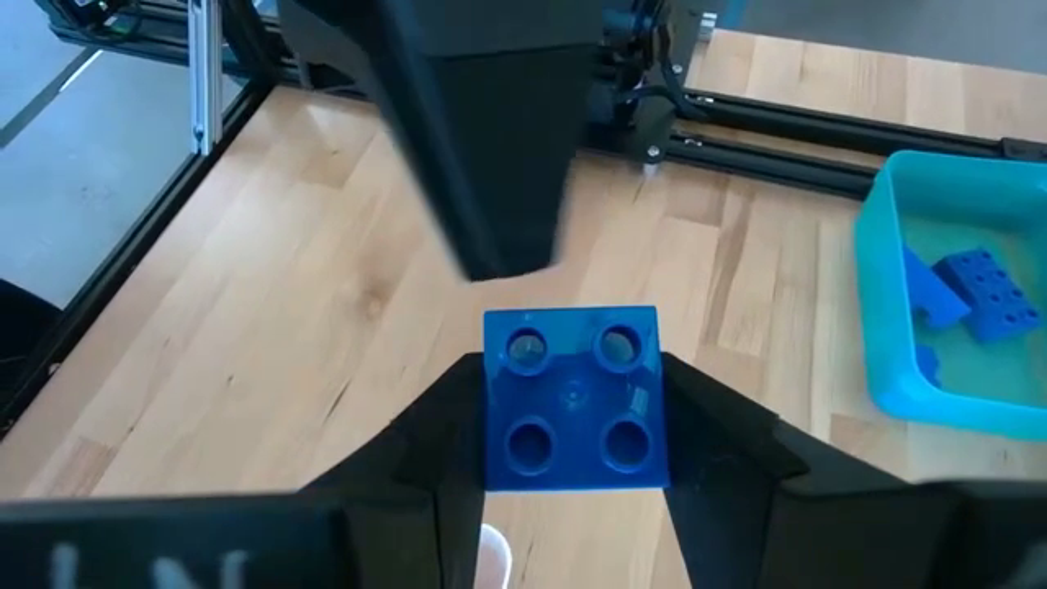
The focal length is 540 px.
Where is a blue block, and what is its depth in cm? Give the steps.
Position in the image: (573, 359)
Edges: (572, 310), (577, 488)
Size in pixels = sqrt((577 - 572)^2 + (488 - 310)^2) = 178 px
Actual size: about 3.1 cm
Distance from the camera = focal length * actual size / size in pixels = 540 * 3.1 / 178 = 9.4 cm
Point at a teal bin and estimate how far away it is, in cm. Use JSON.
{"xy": [951, 205], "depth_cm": 40.5}
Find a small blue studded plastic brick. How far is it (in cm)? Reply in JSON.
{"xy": [943, 310], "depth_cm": 36.1}
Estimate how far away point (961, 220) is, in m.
0.413
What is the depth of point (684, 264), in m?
0.422
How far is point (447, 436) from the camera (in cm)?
7.2
